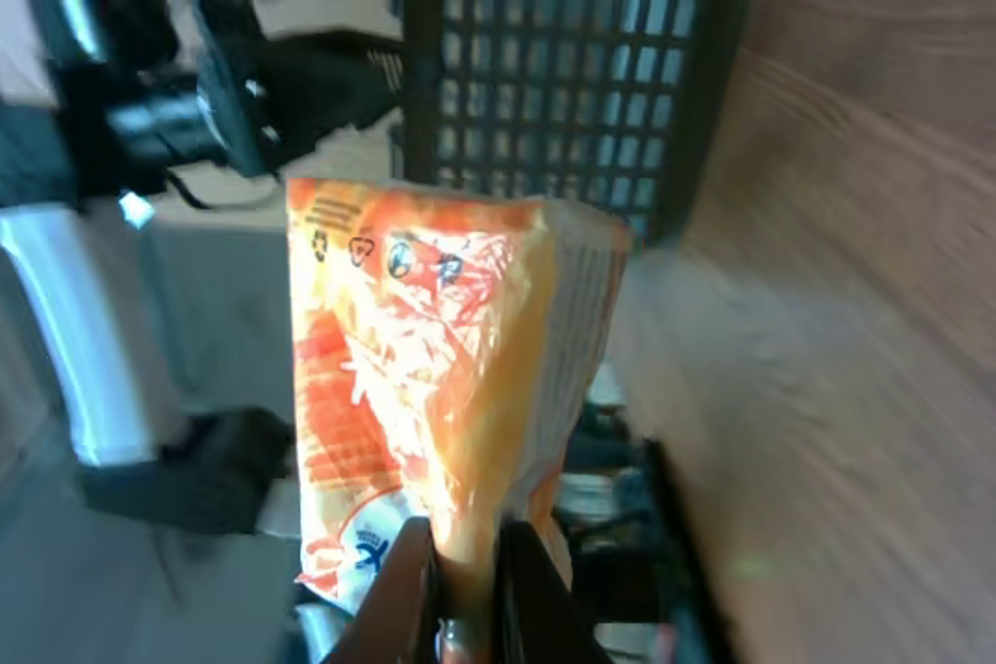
Q: Does the width of the packet seen at (440, 353) exceed 0.97 inches? Write 1 for yes and 0 for no.
A: 1
Q: How far from the camera would you say the packet seen at (440, 353) is? In inches, please.
A: approximately 2.9 inches
